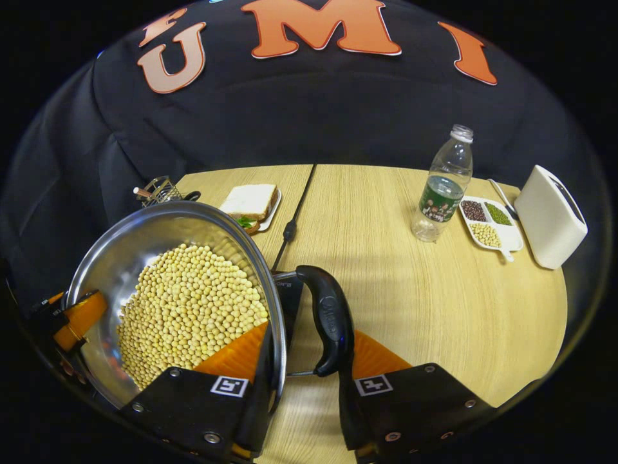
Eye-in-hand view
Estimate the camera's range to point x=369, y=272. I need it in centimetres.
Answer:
27.9 cm
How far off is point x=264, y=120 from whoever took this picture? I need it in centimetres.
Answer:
41.0 cm
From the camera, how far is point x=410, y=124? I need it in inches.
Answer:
15.5 in
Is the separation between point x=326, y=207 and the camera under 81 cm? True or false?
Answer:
True
